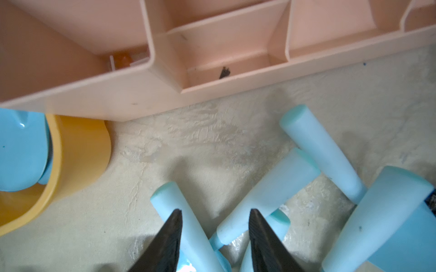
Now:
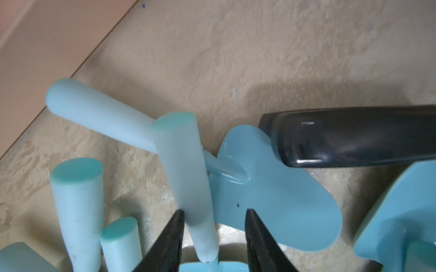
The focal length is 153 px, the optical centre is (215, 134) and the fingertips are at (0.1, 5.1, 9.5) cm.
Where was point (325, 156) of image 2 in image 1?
out of view
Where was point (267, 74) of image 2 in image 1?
[432, 157]
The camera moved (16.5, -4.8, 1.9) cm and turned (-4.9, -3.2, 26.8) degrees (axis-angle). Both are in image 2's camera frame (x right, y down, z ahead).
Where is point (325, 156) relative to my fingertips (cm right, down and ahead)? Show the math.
Same point in image 1: out of view, so can't triangulate
Depth ≈ 7.8 cm
Right of the camera = (x - centre x) · depth / focal length = (325 - 215) · 7.8 / 153 = 5.6 cm
Down from the camera = (y - centre y) · depth / focal length = (156 - 134) · 7.8 / 153 = 1.1 cm
From the fingertips = (right, down, depth) - fingertips = (5.6, 1.1, 7.8) - (0.1, 5.1, 9.5) = (5.5, -4.0, -1.7) cm
Would the fingertips close on that exact spot? no
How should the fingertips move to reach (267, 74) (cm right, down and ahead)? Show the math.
Same point in image 1: (432, 157)
Lens distortion: small
Corrected for the turn = (432, 157) rotated by (4.9, 3.2, -26.8) degrees = (447, 33)
Parallax in x = 447 - 267 = 180 px
Pixels from centre = 447 - 215 = 232 px
Depth = (focal length · move right - pixels from centre · move ahead) / parallax = (153 · 16.5 - 232 · 1.9) / 180 = (2524.5 - 440.8) / 180 = 2083.7 / 180 = 11.6 cm
Right of the camera ≈ 4.0 cm
Down from the camera ≈ -4.3 cm
From the fingertips = (right, down, depth) - fingertips = (4.0, -4.3, 11.6) - (0.1, 5.1, 9.5) = (3.9, -9.4, 2.1) cm
Would the fingertips close on that exact spot? no
